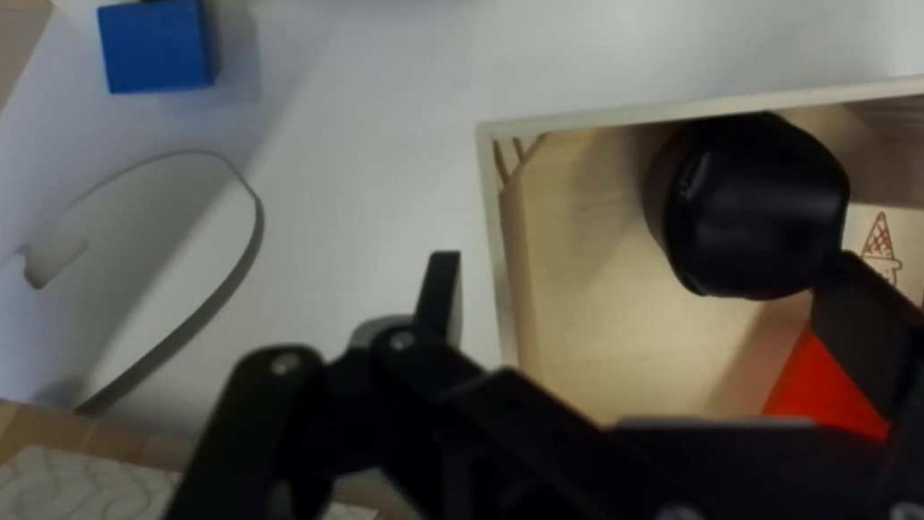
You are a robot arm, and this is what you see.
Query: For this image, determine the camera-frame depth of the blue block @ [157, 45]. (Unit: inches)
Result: 8.6 in.
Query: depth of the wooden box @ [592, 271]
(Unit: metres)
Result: 0.231 m.
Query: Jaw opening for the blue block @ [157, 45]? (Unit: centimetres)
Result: 3.6 cm.
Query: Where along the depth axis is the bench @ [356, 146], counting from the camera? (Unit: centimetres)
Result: 23.5 cm.
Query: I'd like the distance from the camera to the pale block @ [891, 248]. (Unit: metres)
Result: 0.191 m.
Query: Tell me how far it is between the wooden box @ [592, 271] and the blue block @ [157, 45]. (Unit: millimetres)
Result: 166 mm.
